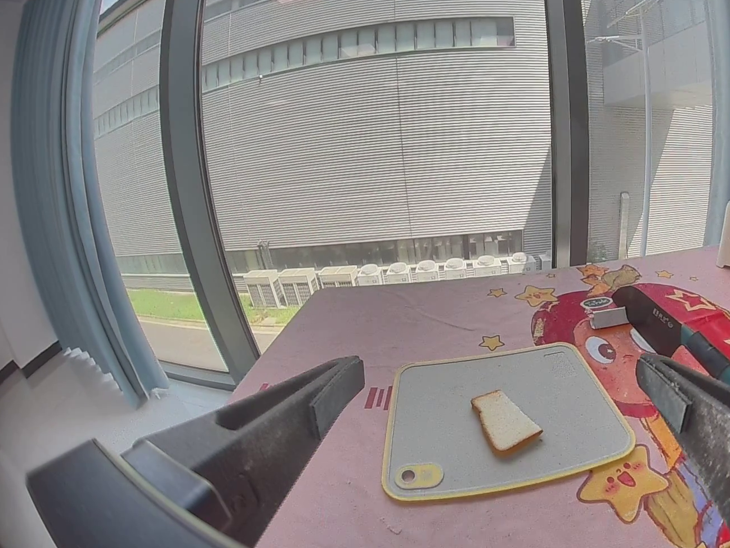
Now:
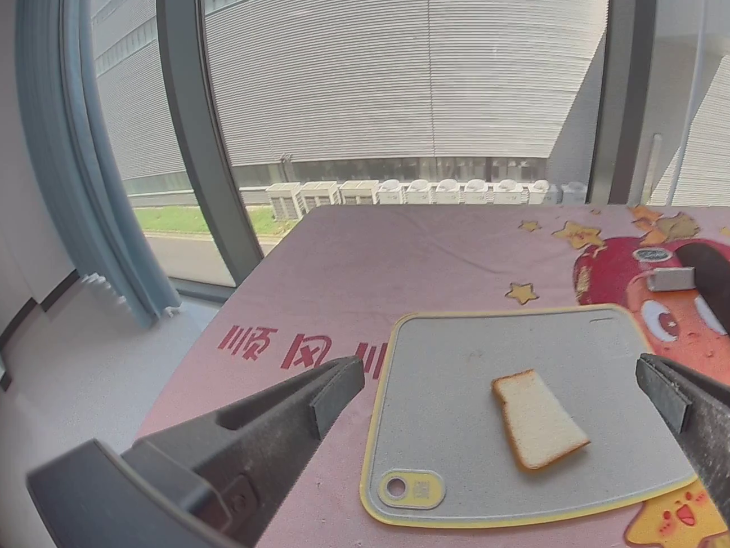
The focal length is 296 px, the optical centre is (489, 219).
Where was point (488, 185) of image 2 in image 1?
[467, 262]
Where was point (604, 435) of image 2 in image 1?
[555, 427]
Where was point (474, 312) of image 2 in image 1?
[455, 357]
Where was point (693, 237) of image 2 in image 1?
[633, 283]
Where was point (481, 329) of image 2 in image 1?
[461, 368]
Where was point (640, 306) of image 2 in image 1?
[584, 341]
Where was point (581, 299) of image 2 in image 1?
[537, 342]
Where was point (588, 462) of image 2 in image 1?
[544, 446]
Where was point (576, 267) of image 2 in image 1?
[533, 320]
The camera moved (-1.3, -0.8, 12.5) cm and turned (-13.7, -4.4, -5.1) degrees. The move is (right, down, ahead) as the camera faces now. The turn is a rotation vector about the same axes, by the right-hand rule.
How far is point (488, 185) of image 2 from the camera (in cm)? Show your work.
Match in image 1: (467, 262)
Lens distortion: small
Without the rotation = (467, 262) rotated by (13.7, 4.4, 5.1) degrees = (489, 190)
Parallax in y = 190 - 185 = 5 px, too small to triangulate
Depth ≈ 93.9 cm
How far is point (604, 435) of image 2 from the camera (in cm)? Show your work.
Match in image 1: (555, 427)
Lens distortion: too large to triangulate
Depth ≈ 19.2 cm
